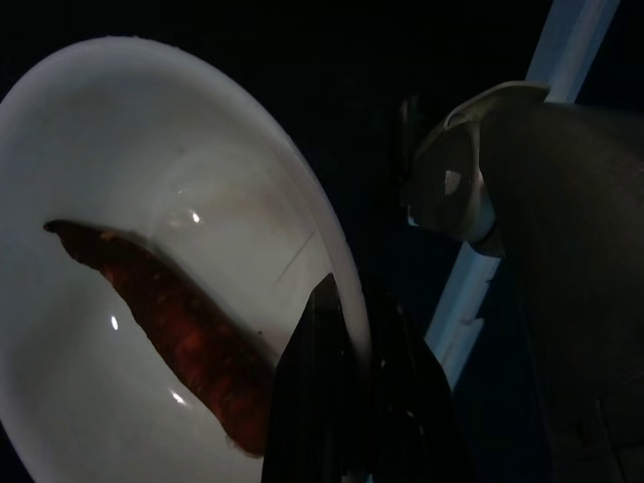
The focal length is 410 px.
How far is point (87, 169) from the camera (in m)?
0.13
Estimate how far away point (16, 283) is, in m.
0.13
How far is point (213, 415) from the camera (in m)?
0.15
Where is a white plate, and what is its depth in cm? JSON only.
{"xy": [126, 135], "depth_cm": 11.9}
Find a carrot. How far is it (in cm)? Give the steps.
Position in the image: (197, 341)
Opposite edges: (152, 341), (204, 295)
Apparent span = √((204 - 152)² + (341 - 295)²) = 69 px
Physical span ≈ 2.2 cm
Distance = focal length × physical span / apparent span = 410 × 2.2 / 69 = 13.1 cm
